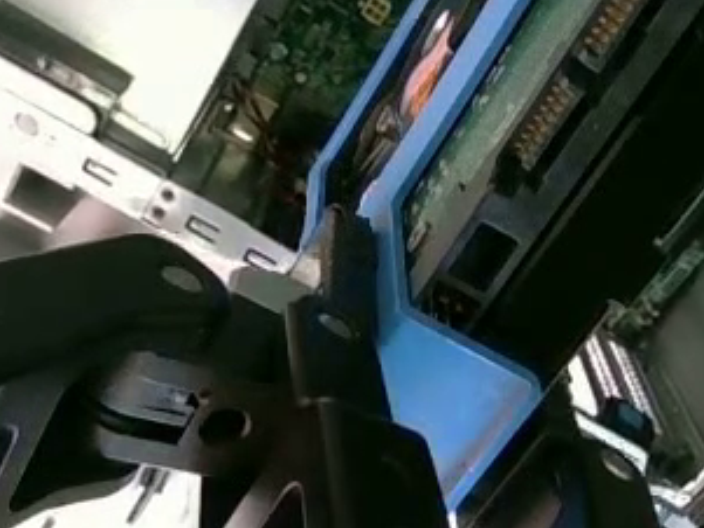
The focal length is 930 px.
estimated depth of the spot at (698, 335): 443 mm.
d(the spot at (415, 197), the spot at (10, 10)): 197 mm.
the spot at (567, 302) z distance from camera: 134 mm.
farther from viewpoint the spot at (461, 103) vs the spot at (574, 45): The spot at (461, 103).
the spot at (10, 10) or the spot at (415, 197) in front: The spot at (415, 197).
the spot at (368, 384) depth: 107 mm.
